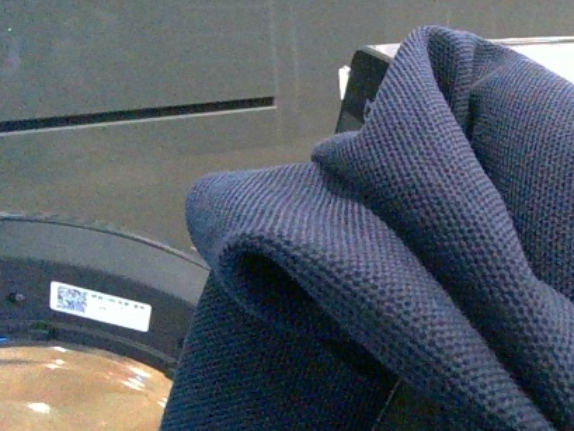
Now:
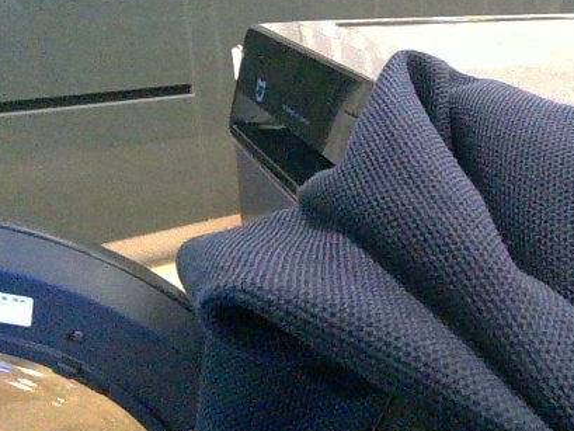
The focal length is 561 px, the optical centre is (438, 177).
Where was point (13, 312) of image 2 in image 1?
[132, 317]
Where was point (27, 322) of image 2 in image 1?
[144, 327]
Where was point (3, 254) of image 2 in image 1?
[124, 262]
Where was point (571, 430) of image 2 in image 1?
on the gripper
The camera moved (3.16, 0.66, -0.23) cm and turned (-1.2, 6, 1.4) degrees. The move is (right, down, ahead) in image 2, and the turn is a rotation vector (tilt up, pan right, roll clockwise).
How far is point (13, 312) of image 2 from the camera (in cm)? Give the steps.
In image 1: (132, 317)
Lens distortion: too large to triangulate
Depth ~ 38.0 cm
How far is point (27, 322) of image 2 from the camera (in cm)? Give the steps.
In image 1: (144, 327)
Lens distortion: too large to triangulate
Depth ~ 38.4 cm
